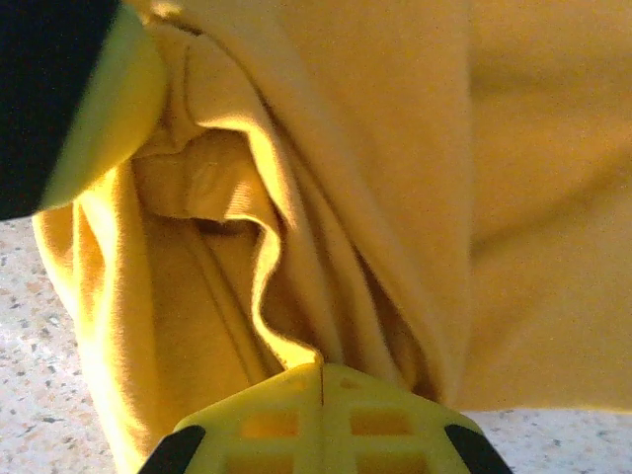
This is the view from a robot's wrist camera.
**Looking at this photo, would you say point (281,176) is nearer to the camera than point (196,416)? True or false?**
false

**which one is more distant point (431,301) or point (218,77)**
point (431,301)

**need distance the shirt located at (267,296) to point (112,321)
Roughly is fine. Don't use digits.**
four centimetres

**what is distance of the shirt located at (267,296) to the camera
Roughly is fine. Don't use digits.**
ten centimetres

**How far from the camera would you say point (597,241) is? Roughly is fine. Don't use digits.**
fifteen centimetres

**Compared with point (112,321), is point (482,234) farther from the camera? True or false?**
true

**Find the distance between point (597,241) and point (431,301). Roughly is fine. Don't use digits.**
eight centimetres

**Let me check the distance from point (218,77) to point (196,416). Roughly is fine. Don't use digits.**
seven centimetres

